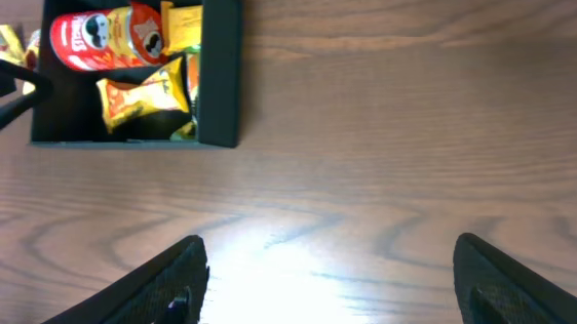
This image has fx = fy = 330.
Query: At a 15 centimetres opening, is the can at pixel (106, 40) narrow enough for the gripper fingers? Answer yes or no.
Result: Yes.
Query: If you start at the yellow packet at pixel (130, 99) and move toward the can at pixel (106, 40) in the picture, do you go down or up?
Result: up
Query: Which horizontal direction must the yellow packet at pixel (130, 99) itself travel to be centred in the picture?
Result: right
